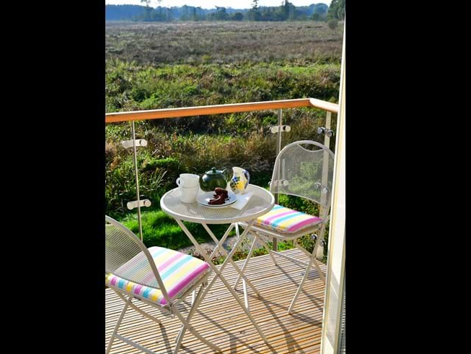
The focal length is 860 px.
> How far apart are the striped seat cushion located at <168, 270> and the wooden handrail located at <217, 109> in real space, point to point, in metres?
Around 1.170 metres, point to point.
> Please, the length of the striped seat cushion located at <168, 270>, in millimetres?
Around 468 millimetres, longest side.
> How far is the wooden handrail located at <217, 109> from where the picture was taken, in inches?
I'd say 185.9 inches.
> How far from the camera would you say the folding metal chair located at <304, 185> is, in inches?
183.5 inches, roughly.
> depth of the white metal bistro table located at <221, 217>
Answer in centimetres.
Close to 398.2 centimetres.
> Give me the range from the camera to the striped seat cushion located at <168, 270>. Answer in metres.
Looks like 3.894 metres.
